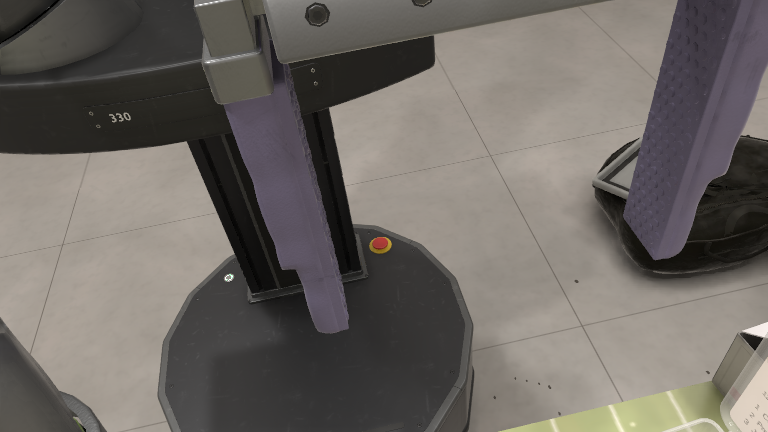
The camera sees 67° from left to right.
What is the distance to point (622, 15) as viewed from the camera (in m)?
2.338

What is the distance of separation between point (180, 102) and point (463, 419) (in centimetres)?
79.3

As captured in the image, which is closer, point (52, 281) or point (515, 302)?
point (515, 302)

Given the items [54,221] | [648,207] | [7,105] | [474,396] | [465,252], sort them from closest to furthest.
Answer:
1. [648,207]
2. [7,105]
3. [474,396]
4. [465,252]
5. [54,221]

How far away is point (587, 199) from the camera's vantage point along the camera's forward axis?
5.293 ft

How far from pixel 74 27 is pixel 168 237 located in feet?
4.079

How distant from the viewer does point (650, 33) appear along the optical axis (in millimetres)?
2214

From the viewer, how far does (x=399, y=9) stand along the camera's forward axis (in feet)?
0.372

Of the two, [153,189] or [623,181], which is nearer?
[623,181]

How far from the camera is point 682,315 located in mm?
1316

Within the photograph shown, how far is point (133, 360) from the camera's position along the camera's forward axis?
1389 millimetres

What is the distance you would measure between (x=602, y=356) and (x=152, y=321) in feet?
3.557

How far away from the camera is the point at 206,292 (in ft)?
3.890

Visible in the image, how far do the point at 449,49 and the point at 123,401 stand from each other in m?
1.686

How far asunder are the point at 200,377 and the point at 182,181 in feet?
3.185

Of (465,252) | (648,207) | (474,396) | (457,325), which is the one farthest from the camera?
(465,252)

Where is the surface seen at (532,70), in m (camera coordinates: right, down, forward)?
(0.543, -0.532, 2.117)

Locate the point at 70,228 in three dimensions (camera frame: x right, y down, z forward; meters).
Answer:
(-0.953, 0.038, 1.760)

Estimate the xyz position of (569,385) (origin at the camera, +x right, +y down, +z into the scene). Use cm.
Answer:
(39.2, 35.8, 122.4)

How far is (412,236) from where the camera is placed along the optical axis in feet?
5.195

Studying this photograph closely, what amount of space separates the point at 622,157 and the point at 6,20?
4.380 ft

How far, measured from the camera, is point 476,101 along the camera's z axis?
2.013 meters
